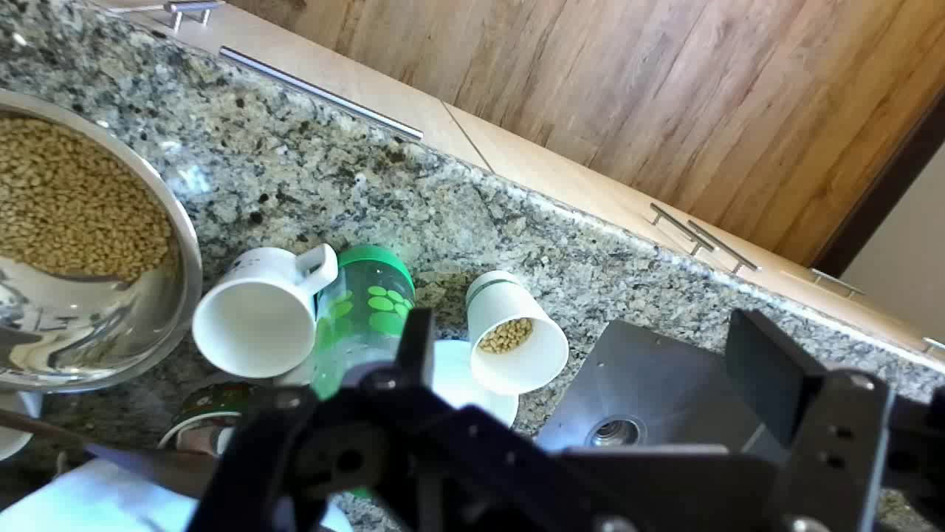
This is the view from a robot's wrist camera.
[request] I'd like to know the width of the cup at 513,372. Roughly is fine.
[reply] ~12 cm.
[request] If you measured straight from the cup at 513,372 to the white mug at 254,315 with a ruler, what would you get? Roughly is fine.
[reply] ~25 cm.
